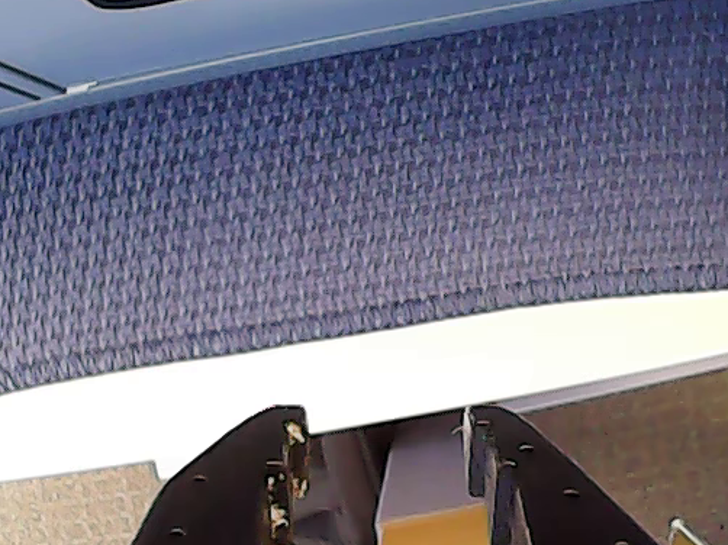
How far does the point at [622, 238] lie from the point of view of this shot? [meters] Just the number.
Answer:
0.345
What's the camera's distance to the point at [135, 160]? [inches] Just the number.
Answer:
13.9
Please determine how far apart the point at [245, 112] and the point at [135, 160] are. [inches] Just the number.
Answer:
1.8
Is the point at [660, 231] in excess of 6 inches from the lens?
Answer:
yes
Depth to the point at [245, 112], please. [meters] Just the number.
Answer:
0.349
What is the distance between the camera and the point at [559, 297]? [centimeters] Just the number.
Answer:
35.2
